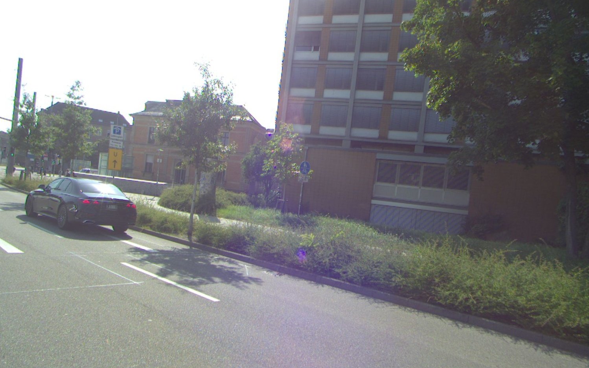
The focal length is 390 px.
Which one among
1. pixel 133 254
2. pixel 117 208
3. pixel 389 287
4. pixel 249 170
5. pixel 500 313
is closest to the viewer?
pixel 500 313

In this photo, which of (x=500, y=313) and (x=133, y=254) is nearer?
(x=500, y=313)

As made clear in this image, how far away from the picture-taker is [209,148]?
12.9 meters

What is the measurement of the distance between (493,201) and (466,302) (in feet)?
63.2

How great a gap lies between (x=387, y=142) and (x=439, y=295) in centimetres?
3217

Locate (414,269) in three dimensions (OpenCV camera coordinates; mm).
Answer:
(2312, 1589, 7532)

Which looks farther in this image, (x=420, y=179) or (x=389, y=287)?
(x=420, y=179)

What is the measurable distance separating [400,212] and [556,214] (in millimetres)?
8373

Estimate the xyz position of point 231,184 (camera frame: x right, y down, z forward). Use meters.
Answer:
(-8.93, 0.09, 54.83)

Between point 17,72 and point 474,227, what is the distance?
3897 cm

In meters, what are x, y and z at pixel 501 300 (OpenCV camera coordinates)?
(3.24, 1.76, 6.14)

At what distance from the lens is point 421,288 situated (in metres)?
7.02

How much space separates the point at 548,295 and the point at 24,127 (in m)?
32.6

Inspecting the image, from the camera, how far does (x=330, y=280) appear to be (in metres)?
7.93

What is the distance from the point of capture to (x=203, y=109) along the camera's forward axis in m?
12.1

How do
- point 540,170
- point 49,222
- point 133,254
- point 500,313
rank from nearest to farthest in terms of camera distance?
point 500,313, point 133,254, point 49,222, point 540,170

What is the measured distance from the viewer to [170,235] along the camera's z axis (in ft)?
38.5

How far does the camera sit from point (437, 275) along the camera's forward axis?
7.11 metres

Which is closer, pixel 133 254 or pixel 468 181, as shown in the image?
pixel 133 254

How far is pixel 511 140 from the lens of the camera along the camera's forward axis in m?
12.1

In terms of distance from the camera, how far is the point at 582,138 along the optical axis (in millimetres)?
11691

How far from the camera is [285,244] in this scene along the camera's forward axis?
30.2ft

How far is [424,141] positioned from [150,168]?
40.9 metres
